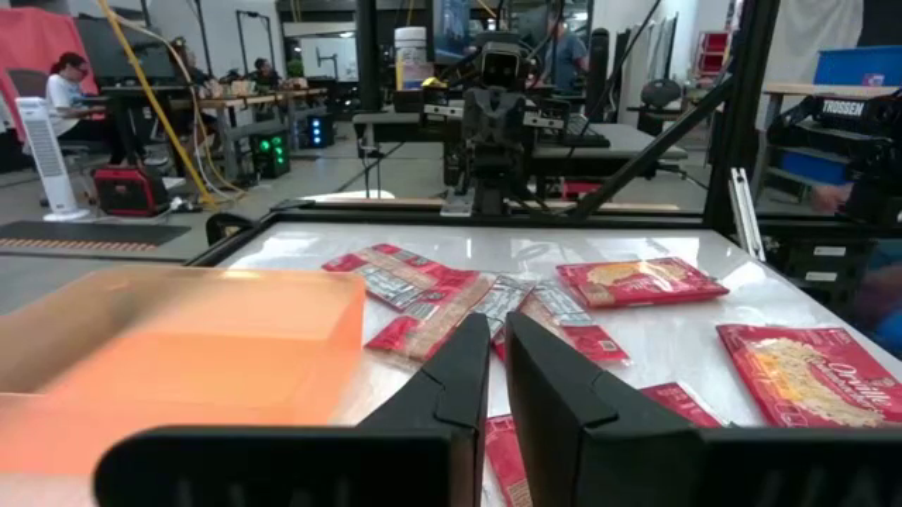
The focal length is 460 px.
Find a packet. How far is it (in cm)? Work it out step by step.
Pixel: (658, 280)
Edge pixels: (569, 287), (709, 278)
Span in pixels = √((709 − 569)² + (287 − 278)²) = 140 px
True span ≈ 16.1 cm
Depth = focal length × true span / span in pixels = 460 × 16.1 / 140 = 52.9 cm
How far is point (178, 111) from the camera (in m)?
4.332
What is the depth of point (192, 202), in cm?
401.0
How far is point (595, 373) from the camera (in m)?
0.072
